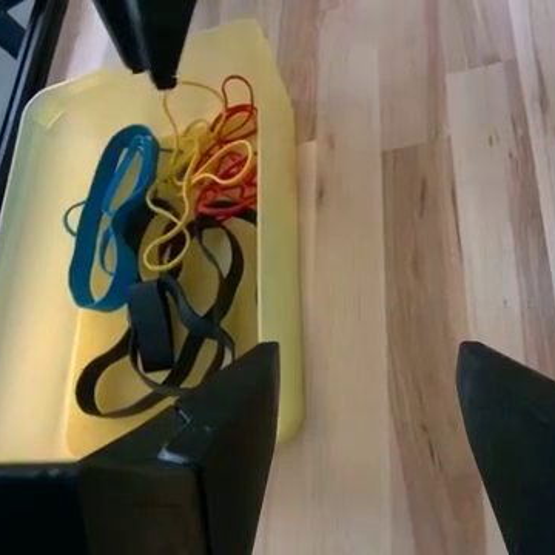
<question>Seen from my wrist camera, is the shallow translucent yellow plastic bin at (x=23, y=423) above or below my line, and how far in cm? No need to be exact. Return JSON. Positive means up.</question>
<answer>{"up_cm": -13}</answer>
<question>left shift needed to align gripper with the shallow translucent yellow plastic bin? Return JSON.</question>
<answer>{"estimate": true}</answer>
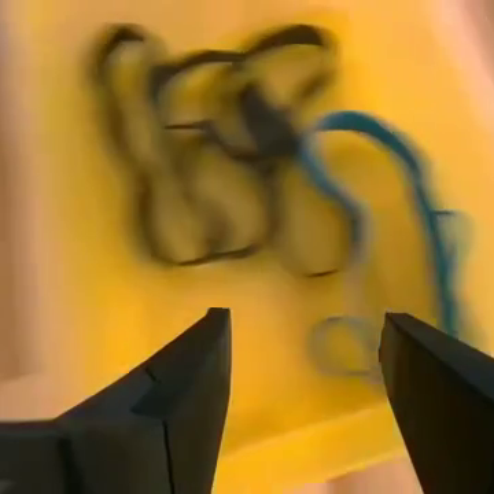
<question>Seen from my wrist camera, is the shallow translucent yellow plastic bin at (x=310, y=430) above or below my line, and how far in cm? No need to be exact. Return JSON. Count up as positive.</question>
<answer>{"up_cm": -10}</answer>
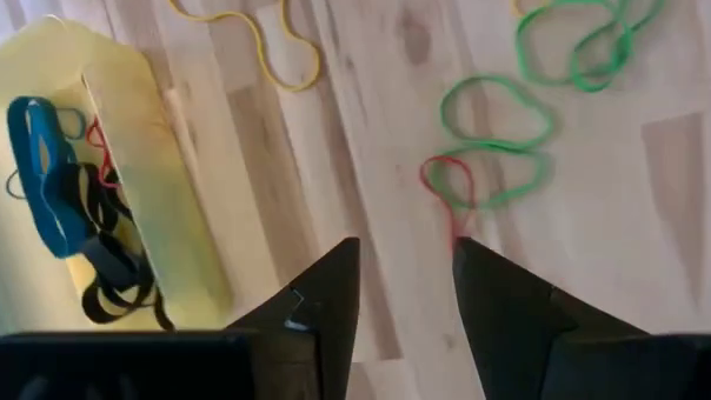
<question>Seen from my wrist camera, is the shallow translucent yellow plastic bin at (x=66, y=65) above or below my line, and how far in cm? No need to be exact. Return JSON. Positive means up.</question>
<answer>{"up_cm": 5}</answer>
